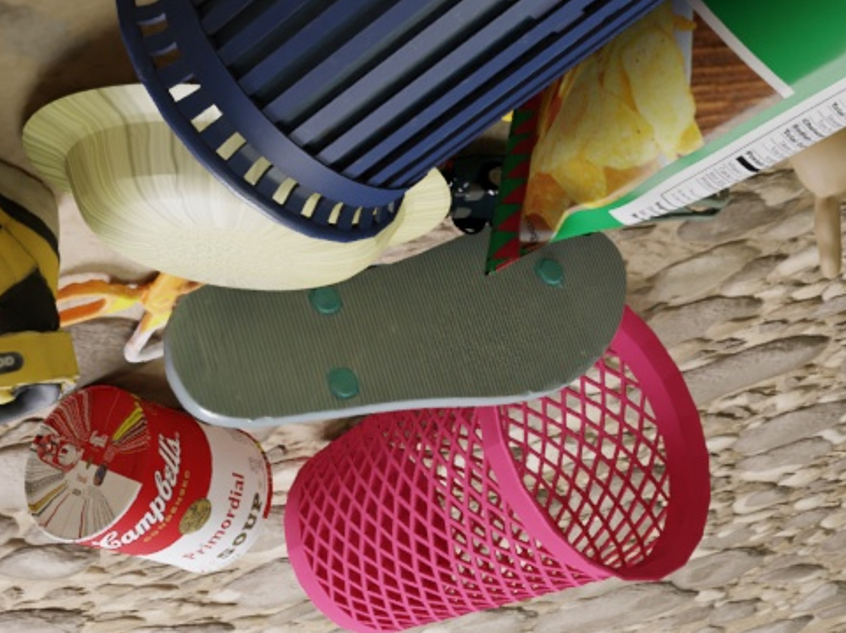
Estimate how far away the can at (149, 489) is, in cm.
92.9
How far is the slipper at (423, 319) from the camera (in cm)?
84.2
